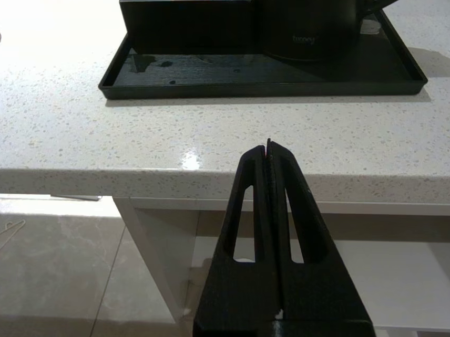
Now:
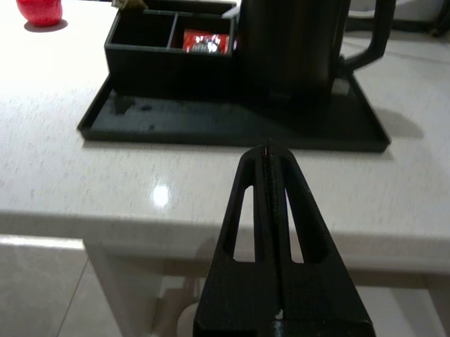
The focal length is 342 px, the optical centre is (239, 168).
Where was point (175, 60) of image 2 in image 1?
[192, 12]
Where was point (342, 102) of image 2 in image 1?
[371, 44]
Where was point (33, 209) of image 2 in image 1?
[62, 167]
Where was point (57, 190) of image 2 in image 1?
[83, 148]
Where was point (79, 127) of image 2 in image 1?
[100, 87]
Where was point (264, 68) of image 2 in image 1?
[285, 11]
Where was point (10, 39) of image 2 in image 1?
[30, 7]
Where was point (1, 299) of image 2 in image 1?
[50, 265]
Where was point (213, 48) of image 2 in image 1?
out of view
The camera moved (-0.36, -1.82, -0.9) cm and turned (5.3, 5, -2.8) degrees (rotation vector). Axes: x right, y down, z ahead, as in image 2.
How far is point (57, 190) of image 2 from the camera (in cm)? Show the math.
Same point in image 1: (83, 148)
Lens distortion: small
Without the rotation = (83, 148) rotated by (-5.3, -5, 2.8) degrees = (46, 171)
Parallax in y = 171 - 190 = -19 px
Pixels from centre = 171 - 168 = 3 px
Depth = (focal length * move down - pixels from centre * move ahead) / parallax = (342 * (-1.82) - 3 * (-0.9)) / (-19) = (-622.44 - (-2.7)) / (-19) = -619.74 / (-19) = 32.6 cm
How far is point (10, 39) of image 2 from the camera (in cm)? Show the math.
Same point in image 1: (30, 7)
Lens distortion: small
Without the rotation = (30, 7) rotated by (-5.3, -5, 2.8) degrees = (4, 25)
Parallax in y = 25 - 39 = -14 px
Pixels from centre = 25 - 168 = -143 px
Depth = (focal length * move down - pixels from centre * move ahead) / parallax = (342 * (-1.82) - (-143) * (-0.9)) / (-14) = (-622.44 - 128.7) / (-14) = -751.14 / (-14) = 53.7 cm
